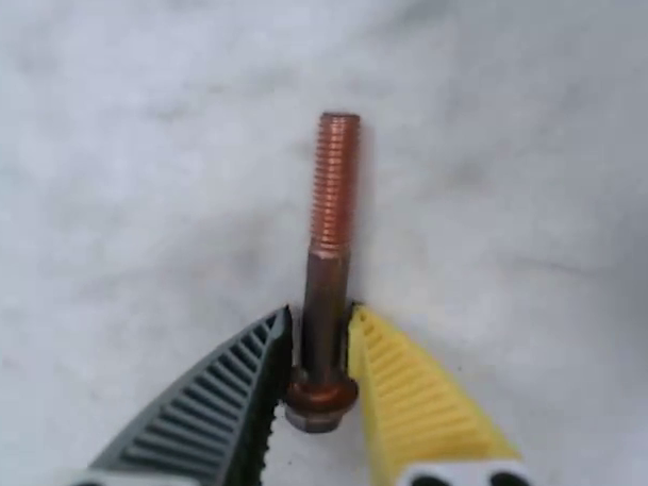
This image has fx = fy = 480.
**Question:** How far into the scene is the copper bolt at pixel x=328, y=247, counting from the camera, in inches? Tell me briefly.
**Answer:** Close to 4.7in.

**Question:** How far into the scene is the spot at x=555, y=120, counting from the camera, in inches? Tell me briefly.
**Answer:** Close to 4.1in.

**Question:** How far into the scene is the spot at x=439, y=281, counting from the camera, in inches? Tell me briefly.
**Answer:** Close to 4.8in.

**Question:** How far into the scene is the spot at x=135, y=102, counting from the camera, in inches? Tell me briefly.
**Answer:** Close to 4.5in.

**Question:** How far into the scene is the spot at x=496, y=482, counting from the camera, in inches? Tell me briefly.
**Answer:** Close to 3.0in.

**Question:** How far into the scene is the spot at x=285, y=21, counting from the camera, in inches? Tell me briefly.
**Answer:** Close to 4.1in.

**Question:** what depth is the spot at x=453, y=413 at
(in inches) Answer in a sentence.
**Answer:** I'd estimate 3.6in.

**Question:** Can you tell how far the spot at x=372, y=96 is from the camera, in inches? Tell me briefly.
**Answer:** Estimated at 4.3in.

